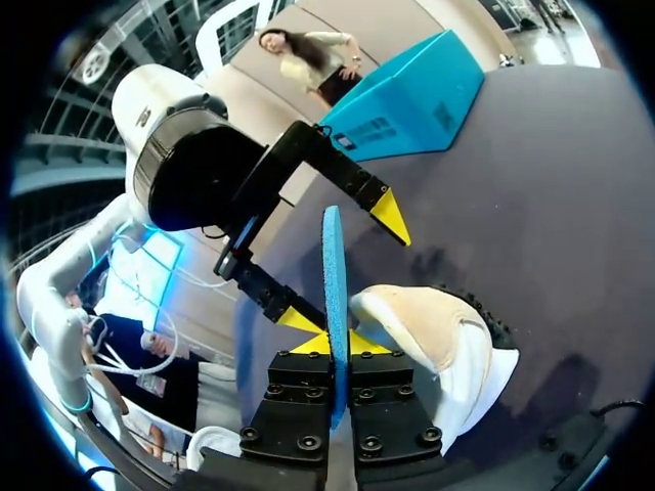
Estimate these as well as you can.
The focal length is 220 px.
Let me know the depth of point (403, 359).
73 millimeters

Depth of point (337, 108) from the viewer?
529 millimeters

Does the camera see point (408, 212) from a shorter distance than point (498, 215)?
No

